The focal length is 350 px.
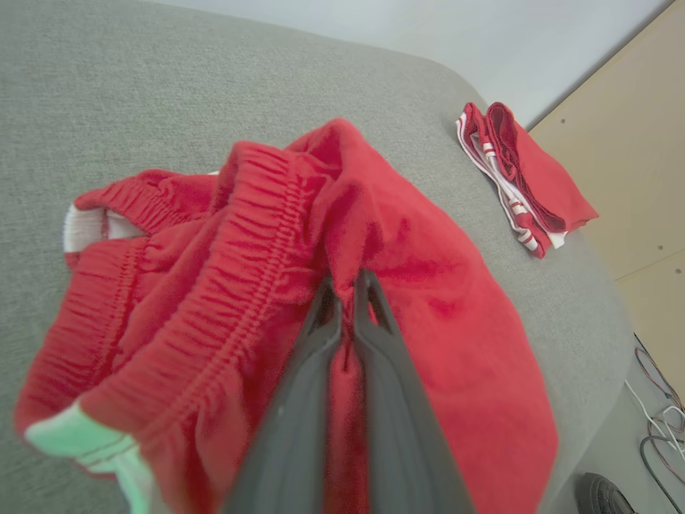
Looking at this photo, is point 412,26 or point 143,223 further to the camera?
point 412,26

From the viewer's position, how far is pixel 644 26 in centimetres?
85.7

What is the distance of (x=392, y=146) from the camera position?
30.2 centimetres

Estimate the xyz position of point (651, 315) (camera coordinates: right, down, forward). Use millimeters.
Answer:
(786, 147, 841)

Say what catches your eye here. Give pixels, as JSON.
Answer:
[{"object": "elastic waistband", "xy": [244, 285]}]

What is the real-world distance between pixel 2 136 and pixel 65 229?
0.198 ft

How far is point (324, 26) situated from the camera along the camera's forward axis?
527 millimetres

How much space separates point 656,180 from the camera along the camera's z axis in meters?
0.78

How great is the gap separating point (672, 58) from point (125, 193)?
1.08 m

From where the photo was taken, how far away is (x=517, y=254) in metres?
0.32

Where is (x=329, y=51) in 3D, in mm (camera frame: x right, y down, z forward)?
(-14, -212, 360)

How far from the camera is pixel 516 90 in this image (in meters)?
0.94

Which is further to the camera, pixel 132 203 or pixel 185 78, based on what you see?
pixel 185 78

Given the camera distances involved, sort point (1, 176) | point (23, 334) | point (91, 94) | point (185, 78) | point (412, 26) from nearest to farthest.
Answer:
1. point (23, 334)
2. point (1, 176)
3. point (91, 94)
4. point (185, 78)
5. point (412, 26)

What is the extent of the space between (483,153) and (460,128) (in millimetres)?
37

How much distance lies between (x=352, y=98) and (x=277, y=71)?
0.228 ft

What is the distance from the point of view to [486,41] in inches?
28.86

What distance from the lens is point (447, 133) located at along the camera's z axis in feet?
1.22
